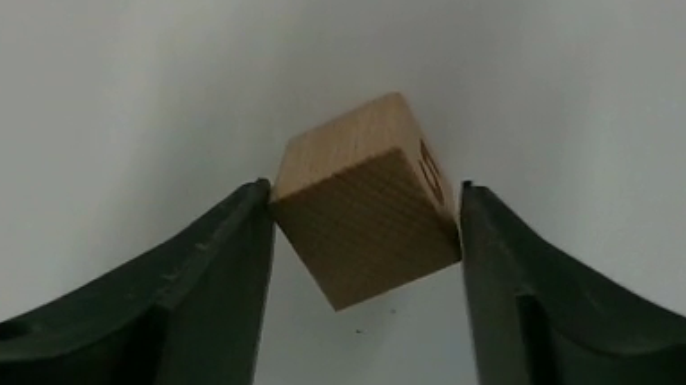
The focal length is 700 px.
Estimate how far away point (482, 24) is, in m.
0.15
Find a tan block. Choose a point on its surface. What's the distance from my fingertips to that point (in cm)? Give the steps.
Where the fingertips would meet: pixel (363, 202), depth ≈ 14.9 cm
Tan block: pixel (362, 203), depth ≈ 13.6 cm
Forward = object depth - fingertip depth = 13.6 - 14.9 = -1.3 cm
Right of the fingertips ≈ 0.0 cm
Down from the fingertips ≈ -0.2 cm
Distance = √(forward² + right² + down²) = √((-1.3)² + 0.0² + (-0.2)²) = 1.3 cm
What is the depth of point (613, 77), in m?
0.15
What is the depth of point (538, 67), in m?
0.15
